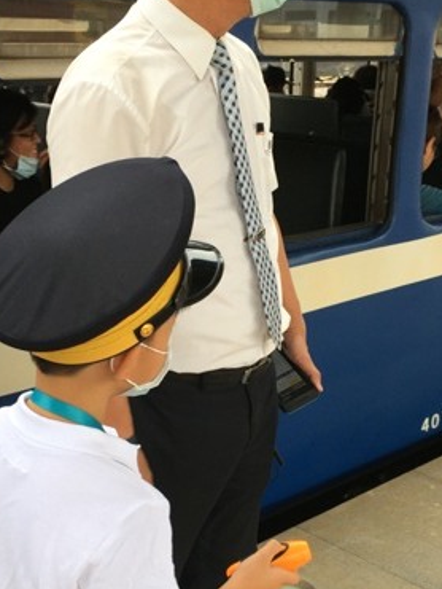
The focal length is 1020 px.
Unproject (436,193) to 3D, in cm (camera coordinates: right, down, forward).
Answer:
(81, -38, 392)

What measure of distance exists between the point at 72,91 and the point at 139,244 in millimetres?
666

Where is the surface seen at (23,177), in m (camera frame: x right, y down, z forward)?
(-0.55, -0.32, 2.86)

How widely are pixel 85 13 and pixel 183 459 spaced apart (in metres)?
1.18

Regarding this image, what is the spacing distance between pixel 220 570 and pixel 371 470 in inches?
72.3

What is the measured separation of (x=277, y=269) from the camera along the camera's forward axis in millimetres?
2125

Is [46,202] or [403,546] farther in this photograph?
[403,546]

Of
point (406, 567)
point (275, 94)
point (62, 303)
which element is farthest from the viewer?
point (275, 94)

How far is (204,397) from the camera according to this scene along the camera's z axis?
2019mm

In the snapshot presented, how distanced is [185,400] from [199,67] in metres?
0.63

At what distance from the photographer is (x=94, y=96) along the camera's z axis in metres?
1.81

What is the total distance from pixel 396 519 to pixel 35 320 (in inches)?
106

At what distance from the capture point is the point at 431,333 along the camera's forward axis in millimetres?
4028

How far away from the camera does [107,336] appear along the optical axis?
1249 millimetres

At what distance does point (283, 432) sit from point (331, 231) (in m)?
0.71

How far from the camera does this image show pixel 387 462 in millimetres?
4037

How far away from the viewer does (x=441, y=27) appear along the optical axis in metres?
3.71

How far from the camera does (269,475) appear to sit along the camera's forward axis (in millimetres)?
2287

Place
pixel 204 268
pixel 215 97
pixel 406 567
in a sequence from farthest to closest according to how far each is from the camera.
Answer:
pixel 406 567
pixel 215 97
pixel 204 268

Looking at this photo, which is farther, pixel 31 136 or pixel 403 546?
pixel 403 546

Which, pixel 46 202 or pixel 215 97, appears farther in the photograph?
pixel 215 97

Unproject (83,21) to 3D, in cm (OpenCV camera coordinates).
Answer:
(-34, -67, 257)

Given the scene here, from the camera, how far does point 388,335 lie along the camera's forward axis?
381 cm
